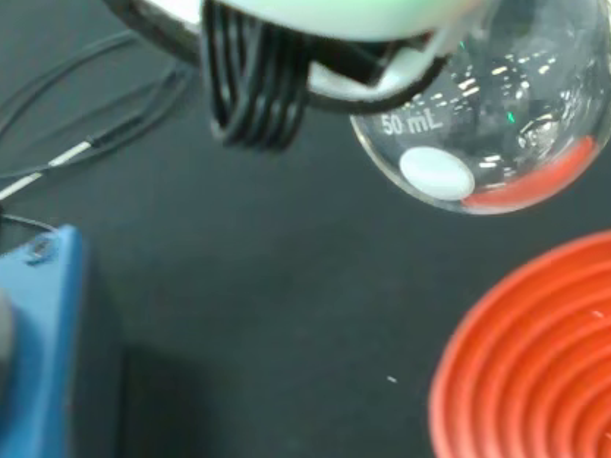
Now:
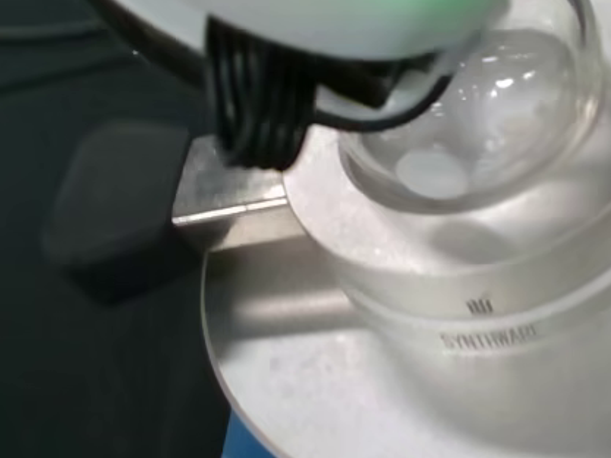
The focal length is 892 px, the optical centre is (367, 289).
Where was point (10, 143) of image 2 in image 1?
out of view
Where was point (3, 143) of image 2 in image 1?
out of view
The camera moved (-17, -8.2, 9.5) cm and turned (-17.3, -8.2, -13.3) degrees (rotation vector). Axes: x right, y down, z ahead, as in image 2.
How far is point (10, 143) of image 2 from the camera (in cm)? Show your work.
In image 1: out of view, so can't triangulate
Depth by eye ≈ 41.8 cm
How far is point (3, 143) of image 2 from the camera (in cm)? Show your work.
In image 1: out of view, so can't triangulate
Depth by eye ≈ 42.0 cm
